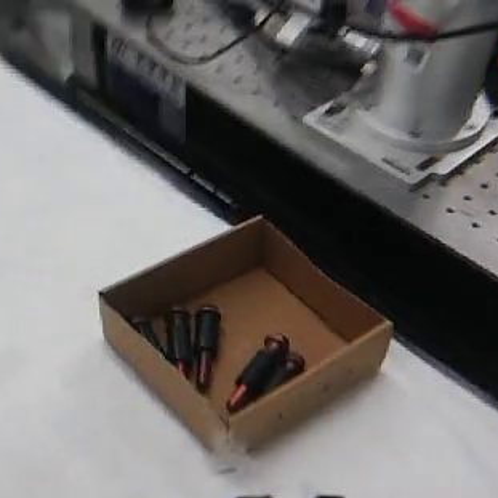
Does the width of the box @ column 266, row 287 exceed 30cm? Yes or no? No
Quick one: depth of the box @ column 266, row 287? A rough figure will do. Around 62cm
